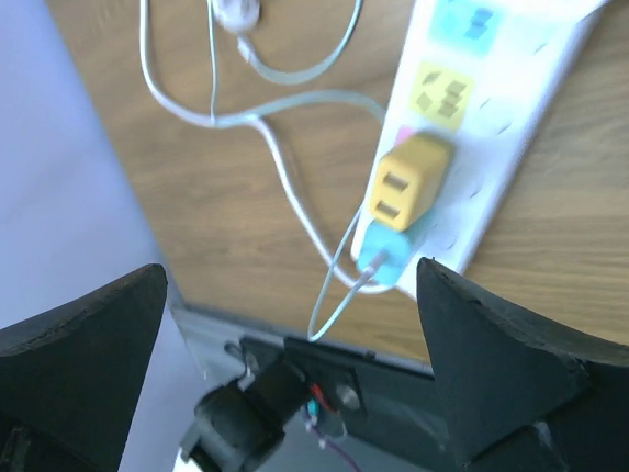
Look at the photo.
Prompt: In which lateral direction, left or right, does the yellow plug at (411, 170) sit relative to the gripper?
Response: Easy: right.

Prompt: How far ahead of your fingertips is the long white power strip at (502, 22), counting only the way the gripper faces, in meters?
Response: It's 0.109 m.

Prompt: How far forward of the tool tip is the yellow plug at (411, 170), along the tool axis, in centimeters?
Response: Estimated 6.8 cm.

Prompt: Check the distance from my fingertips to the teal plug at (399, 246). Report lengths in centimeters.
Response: Around 9.9 cm, I'd say.

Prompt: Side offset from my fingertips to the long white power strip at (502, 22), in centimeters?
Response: For the long white power strip at (502, 22): 9.4 cm right.

